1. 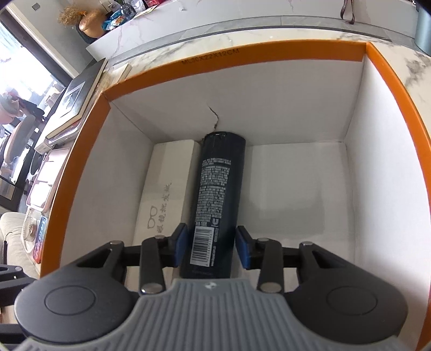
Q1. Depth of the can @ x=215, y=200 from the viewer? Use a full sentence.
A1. The can @ x=215, y=200 is at a depth of 6.2 in.

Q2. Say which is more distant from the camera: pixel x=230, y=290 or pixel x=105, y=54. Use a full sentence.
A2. Between pixel x=230, y=290 and pixel x=105, y=54, the one lying at greater depth is pixel x=105, y=54.

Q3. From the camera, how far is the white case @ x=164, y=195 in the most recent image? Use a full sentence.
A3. The picture puts the white case @ x=164, y=195 in the most recent image at a depth of 6.8 in.

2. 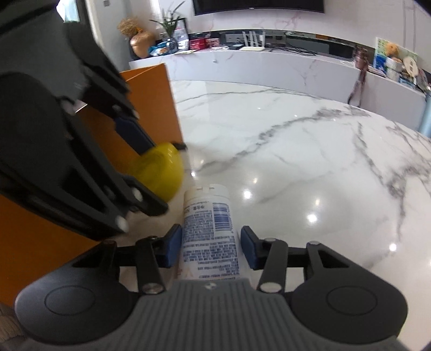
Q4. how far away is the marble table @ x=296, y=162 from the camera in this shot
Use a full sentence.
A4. The picture puts the marble table @ x=296, y=162 at a depth of 8.9 in.

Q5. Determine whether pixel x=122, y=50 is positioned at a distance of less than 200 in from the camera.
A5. yes

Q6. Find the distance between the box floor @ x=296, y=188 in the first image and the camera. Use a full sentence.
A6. The distance between the lens and the box floor @ x=296, y=188 in the first image is 6.4 in.

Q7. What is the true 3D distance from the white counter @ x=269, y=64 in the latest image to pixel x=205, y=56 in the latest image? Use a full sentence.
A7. The actual distance between the white counter @ x=269, y=64 in the latest image and pixel x=205, y=56 in the latest image is close to 24.6 in.

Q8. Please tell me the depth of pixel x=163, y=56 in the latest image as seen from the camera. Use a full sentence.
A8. The camera sees pixel x=163, y=56 in the latest image at a depth of 73.9 in.

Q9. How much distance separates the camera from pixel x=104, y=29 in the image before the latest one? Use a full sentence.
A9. In camera coordinates, pixel x=104, y=29 in the image before the latest one has a depth of 57.0 in.

